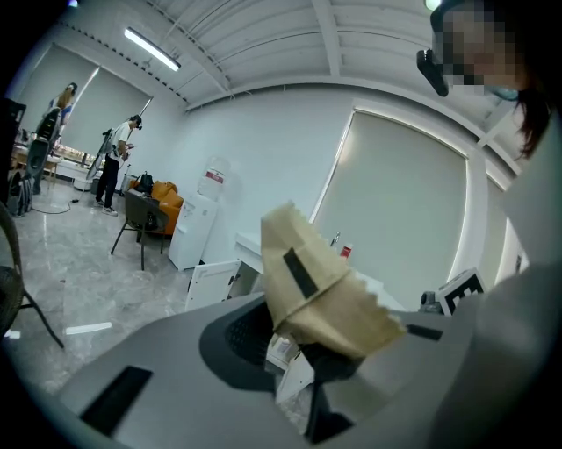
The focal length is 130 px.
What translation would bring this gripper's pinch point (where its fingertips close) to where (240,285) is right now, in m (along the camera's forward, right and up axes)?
(0.781, -0.298, -0.382)

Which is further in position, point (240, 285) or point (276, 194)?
point (276, 194)

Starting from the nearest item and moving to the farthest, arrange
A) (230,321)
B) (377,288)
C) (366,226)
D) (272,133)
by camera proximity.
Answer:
1. (230,321)
2. (377,288)
3. (366,226)
4. (272,133)

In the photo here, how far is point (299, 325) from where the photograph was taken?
6.1 cm

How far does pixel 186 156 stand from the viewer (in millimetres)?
1961

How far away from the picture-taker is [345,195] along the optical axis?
1.170 meters

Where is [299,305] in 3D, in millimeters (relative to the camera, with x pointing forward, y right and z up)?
(64, 10, -43)

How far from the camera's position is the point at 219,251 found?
1387 millimetres

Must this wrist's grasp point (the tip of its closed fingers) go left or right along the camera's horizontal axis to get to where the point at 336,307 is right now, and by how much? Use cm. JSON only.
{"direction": "right", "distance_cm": 2.1}

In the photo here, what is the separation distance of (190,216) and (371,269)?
70.28 inches

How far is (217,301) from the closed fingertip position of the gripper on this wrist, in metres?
0.780

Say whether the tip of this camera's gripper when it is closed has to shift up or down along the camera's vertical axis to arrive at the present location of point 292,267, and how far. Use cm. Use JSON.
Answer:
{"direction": "up", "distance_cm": 2.8}

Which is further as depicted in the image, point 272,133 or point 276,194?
point 272,133

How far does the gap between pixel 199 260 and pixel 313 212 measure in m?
1.402

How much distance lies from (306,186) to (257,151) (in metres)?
0.765

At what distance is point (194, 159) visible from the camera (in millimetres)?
1848

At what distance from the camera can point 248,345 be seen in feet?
0.225

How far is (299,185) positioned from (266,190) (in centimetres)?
33.8

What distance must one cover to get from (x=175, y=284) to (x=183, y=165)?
2.035 m

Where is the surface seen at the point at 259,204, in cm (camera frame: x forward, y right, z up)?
(131.1, -20.8, 20.8)

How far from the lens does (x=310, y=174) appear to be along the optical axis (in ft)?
3.929

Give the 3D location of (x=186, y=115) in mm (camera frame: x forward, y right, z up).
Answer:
(2440, -2454, 2897)

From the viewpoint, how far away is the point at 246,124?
1592 millimetres

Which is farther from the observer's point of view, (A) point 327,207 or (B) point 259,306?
(A) point 327,207

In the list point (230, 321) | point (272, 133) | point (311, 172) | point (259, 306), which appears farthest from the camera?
point (272, 133)

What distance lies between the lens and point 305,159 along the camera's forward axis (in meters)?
1.238

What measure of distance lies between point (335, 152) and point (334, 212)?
60.4 cm
